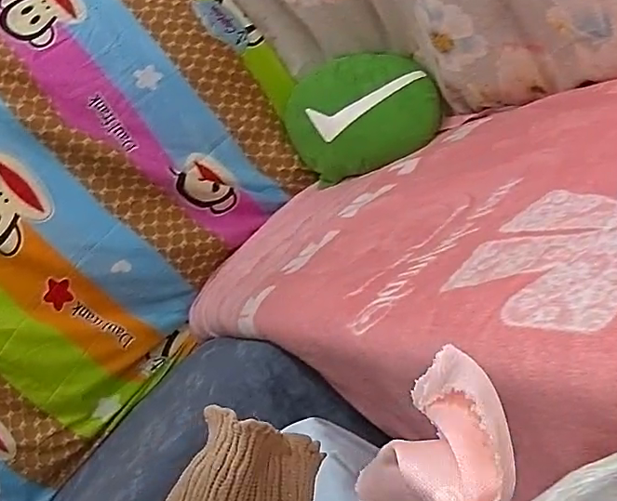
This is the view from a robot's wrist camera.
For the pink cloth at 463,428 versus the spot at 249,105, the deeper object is the spot at 249,105.
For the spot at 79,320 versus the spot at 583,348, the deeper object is the spot at 79,320.
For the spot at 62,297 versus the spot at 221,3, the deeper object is the spot at 221,3.
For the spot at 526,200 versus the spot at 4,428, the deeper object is the spot at 4,428.
